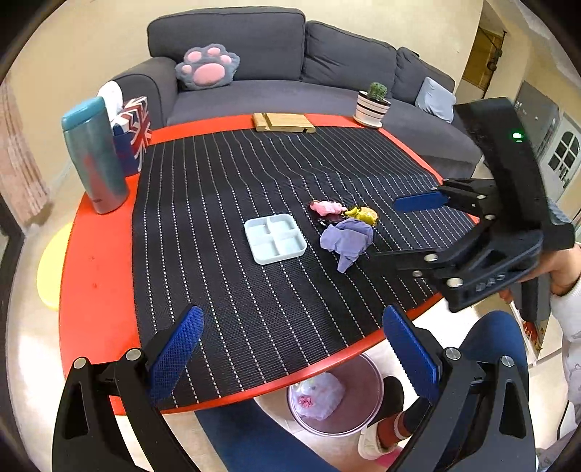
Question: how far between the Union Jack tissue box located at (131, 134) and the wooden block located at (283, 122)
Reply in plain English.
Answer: Measured in 3D, the distance from the Union Jack tissue box to the wooden block is 12.0 inches.

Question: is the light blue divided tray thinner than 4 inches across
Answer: yes

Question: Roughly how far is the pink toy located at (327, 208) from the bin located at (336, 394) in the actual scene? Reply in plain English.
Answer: The straight-line distance between the pink toy located at (327, 208) and the bin is 20.7 inches.

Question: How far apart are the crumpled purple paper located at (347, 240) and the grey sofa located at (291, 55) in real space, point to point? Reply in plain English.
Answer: Taking depth into account, the crumpled purple paper and the grey sofa are 46.2 inches apart.

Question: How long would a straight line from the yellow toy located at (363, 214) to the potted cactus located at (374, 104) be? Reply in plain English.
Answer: Taking depth into account, the yellow toy located at (363, 214) and the potted cactus are 16.4 inches apart.

